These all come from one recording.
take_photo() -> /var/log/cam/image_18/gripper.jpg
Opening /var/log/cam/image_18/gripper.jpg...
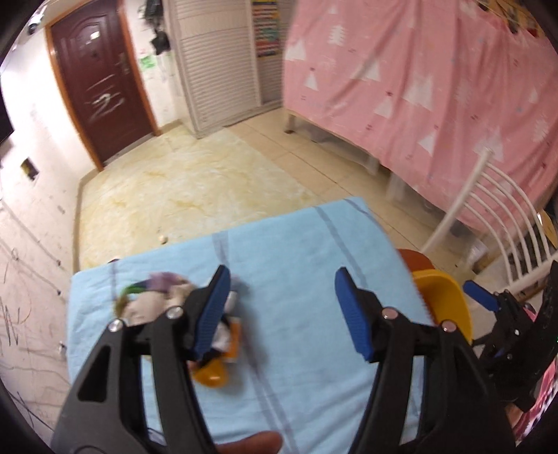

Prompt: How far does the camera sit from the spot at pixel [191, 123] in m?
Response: 1.83 meters

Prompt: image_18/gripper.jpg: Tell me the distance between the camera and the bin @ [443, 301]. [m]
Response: 0.39 meters

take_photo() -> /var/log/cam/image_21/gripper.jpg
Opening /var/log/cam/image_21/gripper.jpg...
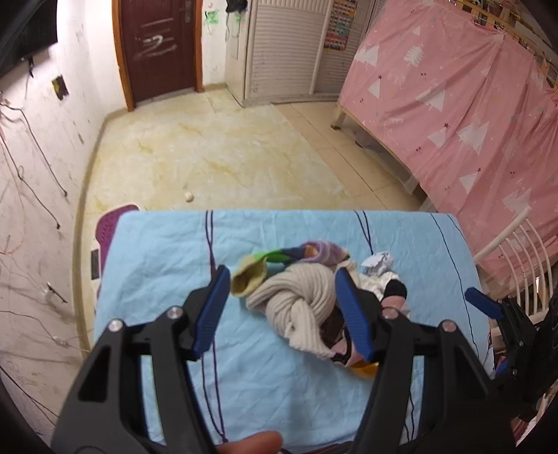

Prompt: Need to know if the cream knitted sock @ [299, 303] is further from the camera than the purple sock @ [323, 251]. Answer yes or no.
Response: no

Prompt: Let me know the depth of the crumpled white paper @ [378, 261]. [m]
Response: 0.23 meters

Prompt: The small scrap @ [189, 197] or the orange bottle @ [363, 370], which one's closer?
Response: the orange bottle

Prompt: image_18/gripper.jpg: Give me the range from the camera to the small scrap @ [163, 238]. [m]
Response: 1.25 meters

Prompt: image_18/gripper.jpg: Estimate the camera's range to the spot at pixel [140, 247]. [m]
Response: 1.21 meters

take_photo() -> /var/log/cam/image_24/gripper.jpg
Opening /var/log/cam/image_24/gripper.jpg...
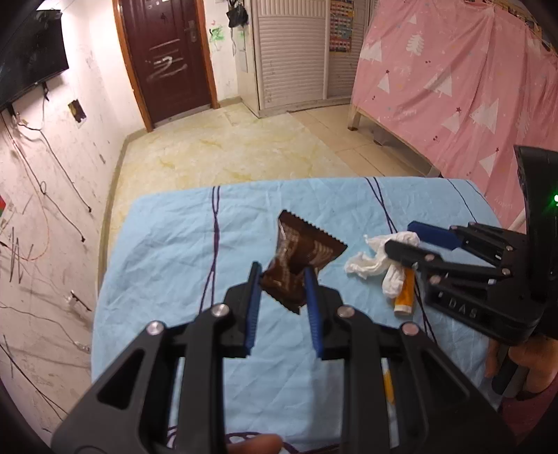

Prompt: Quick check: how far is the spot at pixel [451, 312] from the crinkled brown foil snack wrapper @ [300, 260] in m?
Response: 0.10 meters

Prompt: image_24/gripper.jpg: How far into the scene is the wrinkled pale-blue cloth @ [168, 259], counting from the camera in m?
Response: 0.21 meters

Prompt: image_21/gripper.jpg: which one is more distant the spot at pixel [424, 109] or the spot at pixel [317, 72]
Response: the spot at pixel [317, 72]

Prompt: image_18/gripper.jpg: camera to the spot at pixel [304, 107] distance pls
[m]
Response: 1.55 meters

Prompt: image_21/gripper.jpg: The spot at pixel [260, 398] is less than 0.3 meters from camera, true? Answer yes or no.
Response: yes

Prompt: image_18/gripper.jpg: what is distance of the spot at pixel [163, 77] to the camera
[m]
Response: 1.69 meters

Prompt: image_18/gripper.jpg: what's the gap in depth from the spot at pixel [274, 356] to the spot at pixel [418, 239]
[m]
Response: 0.97 meters

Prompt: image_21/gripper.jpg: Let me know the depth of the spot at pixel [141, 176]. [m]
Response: 1.26 meters

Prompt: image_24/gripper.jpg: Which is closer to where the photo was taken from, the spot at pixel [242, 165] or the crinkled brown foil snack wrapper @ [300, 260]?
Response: the crinkled brown foil snack wrapper @ [300, 260]

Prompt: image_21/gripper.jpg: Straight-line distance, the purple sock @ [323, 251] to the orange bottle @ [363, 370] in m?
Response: 0.13 meters

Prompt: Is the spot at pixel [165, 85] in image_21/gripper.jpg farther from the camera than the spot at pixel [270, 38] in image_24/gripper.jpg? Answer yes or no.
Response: yes

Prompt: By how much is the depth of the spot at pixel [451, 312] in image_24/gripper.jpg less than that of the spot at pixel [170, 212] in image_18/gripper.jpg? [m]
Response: 1.30 meters

